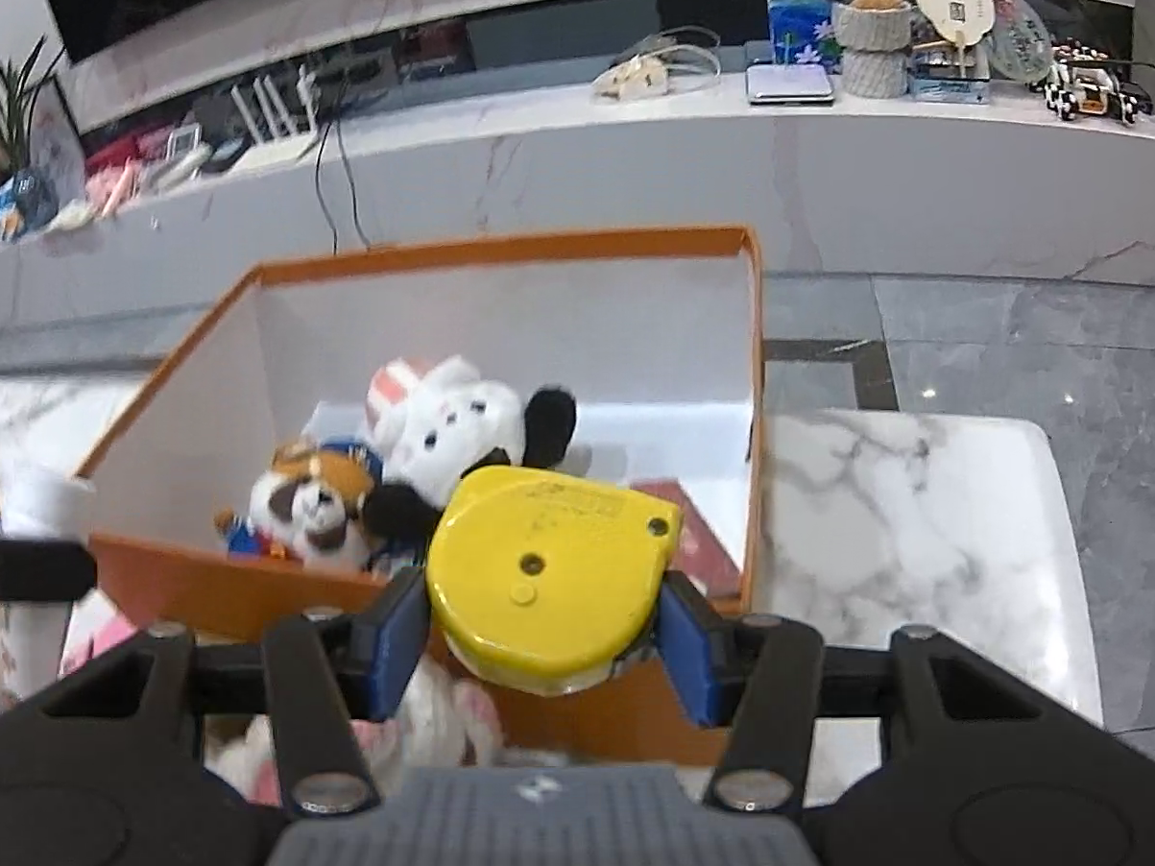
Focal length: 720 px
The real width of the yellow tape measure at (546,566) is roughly 4 cm.
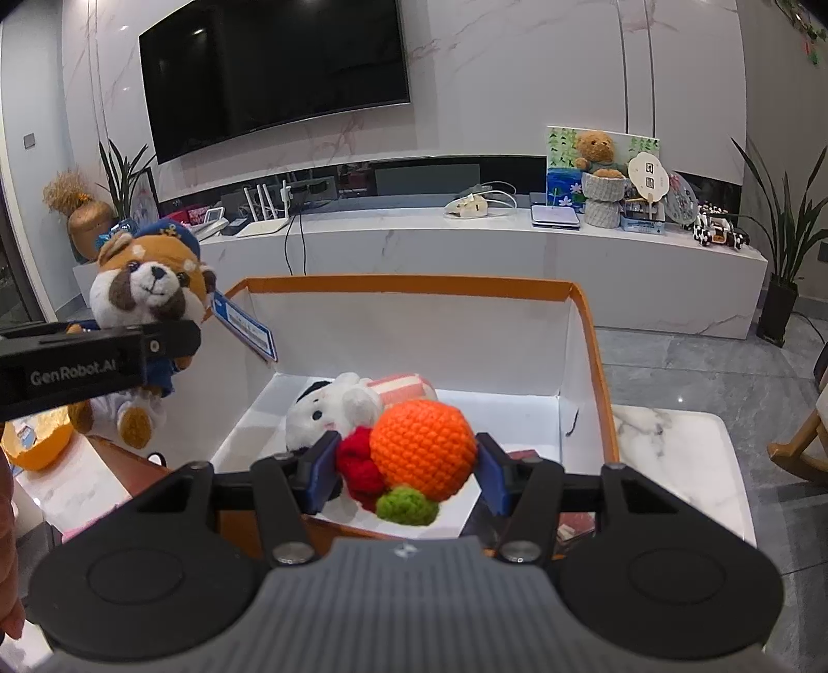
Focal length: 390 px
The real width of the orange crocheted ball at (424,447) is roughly 4 cm.
